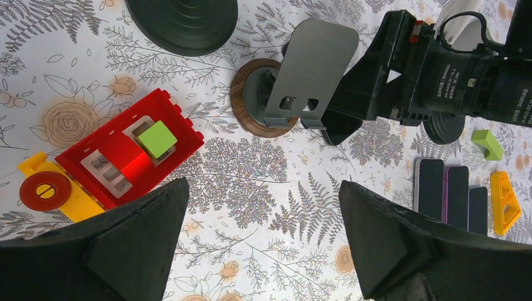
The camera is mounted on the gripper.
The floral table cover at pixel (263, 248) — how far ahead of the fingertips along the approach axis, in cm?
For the fingertips to be even with the floral table cover at pixel (263, 248), the arm must advance 3.8 centimetres.

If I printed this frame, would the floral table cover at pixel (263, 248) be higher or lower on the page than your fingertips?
The floral table cover at pixel (263, 248) is lower in the frame.

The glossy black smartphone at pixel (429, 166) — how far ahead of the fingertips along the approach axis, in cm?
For the fingertips to be even with the glossy black smartphone at pixel (429, 166), the arm must advance 19.6 centimetres.

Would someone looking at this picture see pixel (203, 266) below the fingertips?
Yep.

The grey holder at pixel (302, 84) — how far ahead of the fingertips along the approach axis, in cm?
For the fingertips to be even with the grey holder at pixel (302, 84), the arm must advance 12.6 centimetres.

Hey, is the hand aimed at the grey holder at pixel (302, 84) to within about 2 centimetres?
nope

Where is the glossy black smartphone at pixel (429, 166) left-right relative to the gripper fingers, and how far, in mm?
The TCP must translate sideways to align with the glossy black smartphone at pixel (429, 166), by 279 millimetres to the right.

